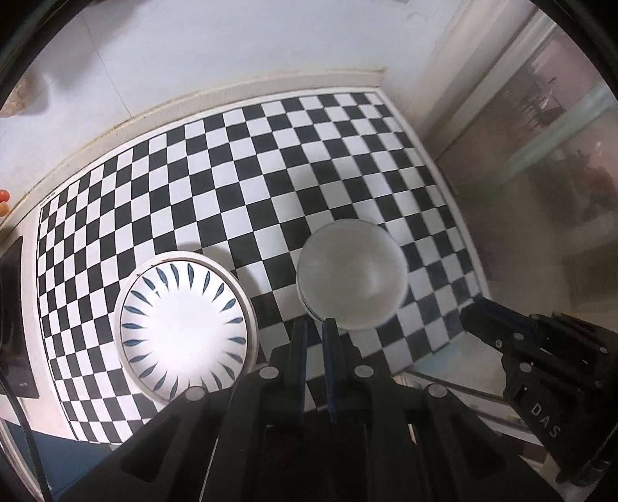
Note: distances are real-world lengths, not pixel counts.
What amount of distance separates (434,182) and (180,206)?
0.45m

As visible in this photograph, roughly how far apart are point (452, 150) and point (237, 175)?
497 millimetres

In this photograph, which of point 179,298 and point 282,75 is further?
point 282,75

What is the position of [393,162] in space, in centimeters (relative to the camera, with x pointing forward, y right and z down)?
(39.6, 15.2, -16.1)

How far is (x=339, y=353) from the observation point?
0.09 metres

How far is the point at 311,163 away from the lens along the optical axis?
0.38m

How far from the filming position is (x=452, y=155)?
482mm

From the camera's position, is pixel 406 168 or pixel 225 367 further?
pixel 406 168

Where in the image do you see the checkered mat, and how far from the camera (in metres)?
[270, 184], 0.356 metres

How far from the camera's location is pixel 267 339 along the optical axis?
0.970 feet

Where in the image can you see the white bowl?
(350, 274)

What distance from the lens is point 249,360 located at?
0.849 feet

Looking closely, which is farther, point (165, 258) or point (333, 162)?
point (333, 162)

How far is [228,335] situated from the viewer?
0.27 metres

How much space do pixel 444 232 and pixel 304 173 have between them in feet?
0.86

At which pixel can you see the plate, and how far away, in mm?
(184, 329), 268 mm

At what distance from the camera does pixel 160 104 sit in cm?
34.6

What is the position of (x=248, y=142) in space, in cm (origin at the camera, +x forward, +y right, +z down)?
(37.5, -10.4, -18.8)

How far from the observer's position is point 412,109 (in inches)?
18.14

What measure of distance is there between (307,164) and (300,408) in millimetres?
364
